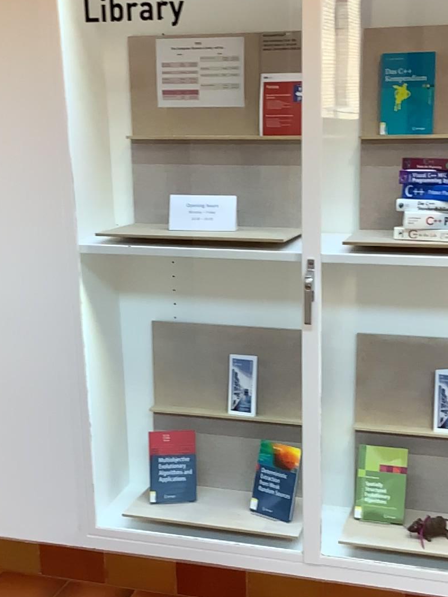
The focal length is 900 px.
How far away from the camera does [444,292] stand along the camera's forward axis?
286 centimetres

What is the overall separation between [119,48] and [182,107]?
28 centimetres

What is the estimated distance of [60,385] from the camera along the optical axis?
9.53ft

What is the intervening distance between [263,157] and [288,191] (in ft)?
0.46

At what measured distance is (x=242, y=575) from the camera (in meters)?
2.87

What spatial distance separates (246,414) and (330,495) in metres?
0.45

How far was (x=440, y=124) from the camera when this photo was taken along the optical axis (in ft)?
8.82

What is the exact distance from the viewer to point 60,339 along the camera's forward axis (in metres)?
2.87

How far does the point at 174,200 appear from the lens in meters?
2.94

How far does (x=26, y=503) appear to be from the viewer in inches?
121

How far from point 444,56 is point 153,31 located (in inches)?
36.9

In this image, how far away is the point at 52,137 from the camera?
8.90 ft

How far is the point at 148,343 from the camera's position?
126 inches

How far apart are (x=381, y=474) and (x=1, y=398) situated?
1280 mm

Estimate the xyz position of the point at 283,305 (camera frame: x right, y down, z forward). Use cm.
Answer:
(20, 2, 302)

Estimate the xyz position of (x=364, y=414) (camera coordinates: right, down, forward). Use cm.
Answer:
(46, 39, 295)

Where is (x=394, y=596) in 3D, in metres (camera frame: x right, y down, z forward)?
(0.52, 0.91, 2.70)
